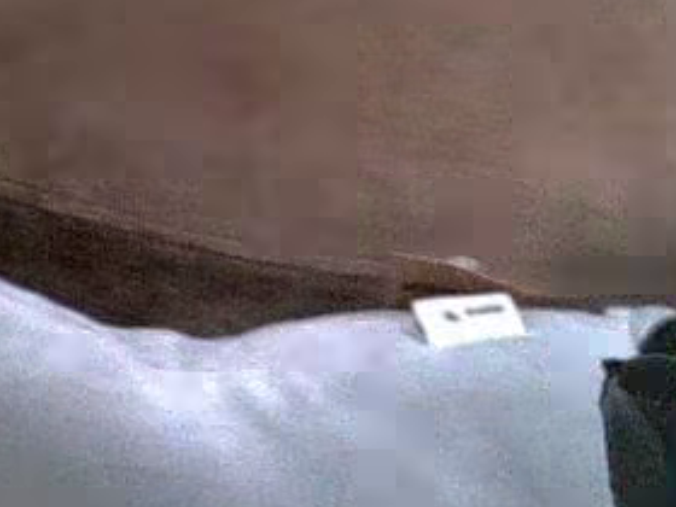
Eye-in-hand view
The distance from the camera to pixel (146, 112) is 33.6 centimeters.
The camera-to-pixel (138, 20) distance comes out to 35.0 centimeters.
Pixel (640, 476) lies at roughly 9.9 centimeters from the camera.
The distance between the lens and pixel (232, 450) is 24.8 centimeters.
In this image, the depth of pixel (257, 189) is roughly 33.6 centimeters.
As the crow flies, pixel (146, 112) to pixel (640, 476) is 26.5 centimeters.
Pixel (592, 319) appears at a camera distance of 30.1 centimeters.
